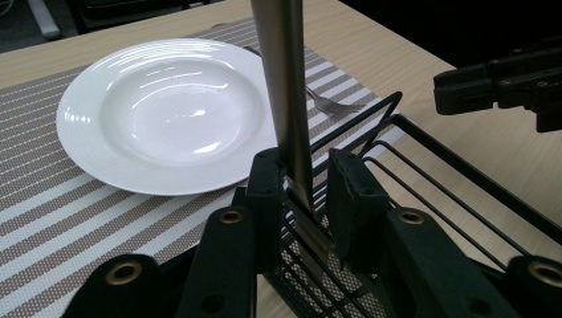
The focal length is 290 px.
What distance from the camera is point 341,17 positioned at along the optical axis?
49.5cm

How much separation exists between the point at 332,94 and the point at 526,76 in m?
0.19

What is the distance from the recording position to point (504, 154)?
337 mm

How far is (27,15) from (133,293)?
2005mm

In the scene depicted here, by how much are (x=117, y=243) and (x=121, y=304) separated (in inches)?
7.74

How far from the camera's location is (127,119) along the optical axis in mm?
278

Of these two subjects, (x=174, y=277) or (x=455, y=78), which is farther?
(x=455, y=78)

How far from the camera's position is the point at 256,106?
30.2cm

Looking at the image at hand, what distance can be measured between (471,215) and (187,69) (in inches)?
13.08

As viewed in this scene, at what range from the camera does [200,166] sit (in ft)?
0.82

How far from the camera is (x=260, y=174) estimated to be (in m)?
0.09

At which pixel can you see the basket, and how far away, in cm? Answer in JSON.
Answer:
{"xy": [430, 164], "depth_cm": 31.1}

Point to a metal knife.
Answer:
(285,85)

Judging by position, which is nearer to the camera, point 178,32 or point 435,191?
point 435,191

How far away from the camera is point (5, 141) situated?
0.26 meters

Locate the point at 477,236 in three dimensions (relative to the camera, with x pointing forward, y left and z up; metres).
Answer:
(0.263, -0.181, -0.071)

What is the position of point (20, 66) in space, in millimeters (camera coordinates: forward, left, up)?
(322, 294, 104)

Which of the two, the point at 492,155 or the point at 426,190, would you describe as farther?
the point at 492,155

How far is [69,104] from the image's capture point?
0.25 metres
